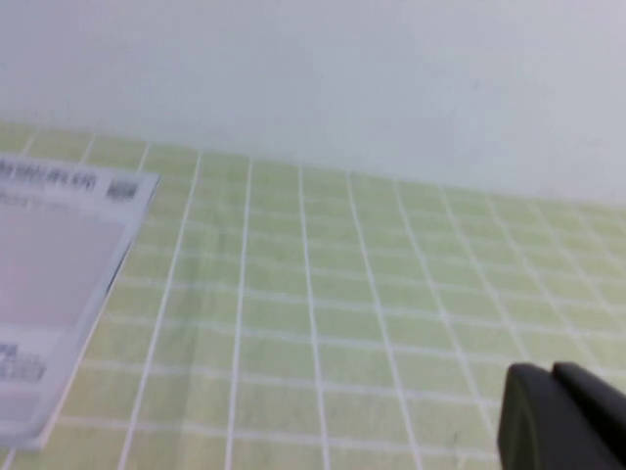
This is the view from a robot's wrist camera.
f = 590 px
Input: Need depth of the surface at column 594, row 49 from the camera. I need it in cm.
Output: 55.6 cm
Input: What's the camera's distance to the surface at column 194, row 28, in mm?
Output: 527 mm
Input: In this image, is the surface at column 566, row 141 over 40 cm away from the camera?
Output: yes
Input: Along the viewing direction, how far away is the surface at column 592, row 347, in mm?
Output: 434 mm
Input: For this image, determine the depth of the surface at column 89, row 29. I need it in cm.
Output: 52.4 cm
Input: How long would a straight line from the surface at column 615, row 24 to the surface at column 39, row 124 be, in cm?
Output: 54.0 cm
